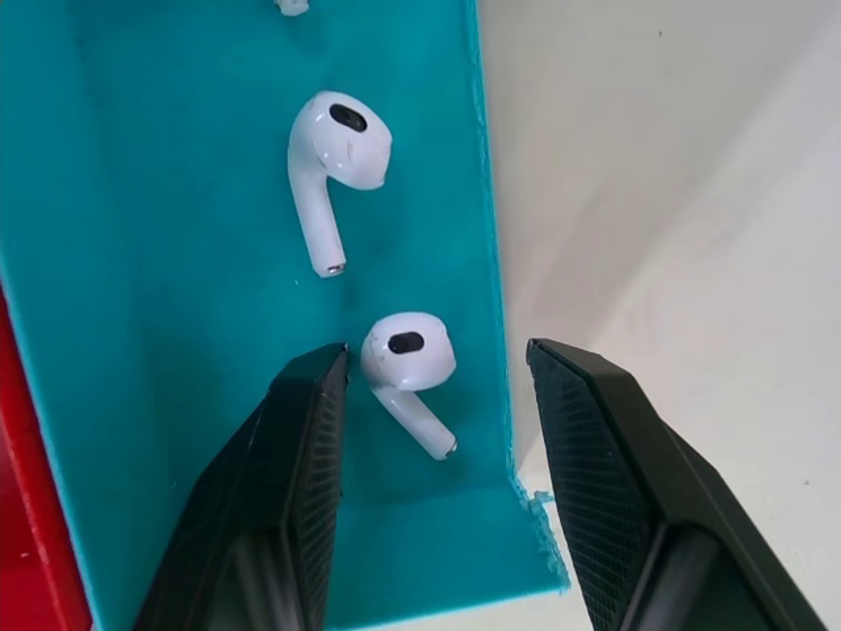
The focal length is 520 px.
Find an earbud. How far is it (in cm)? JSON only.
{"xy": [408, 349], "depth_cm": 9.9}
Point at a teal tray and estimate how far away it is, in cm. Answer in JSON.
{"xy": [162, 288], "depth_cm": 10.2}
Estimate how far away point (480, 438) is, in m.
0.12
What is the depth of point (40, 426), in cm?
7.0
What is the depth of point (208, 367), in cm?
10.6
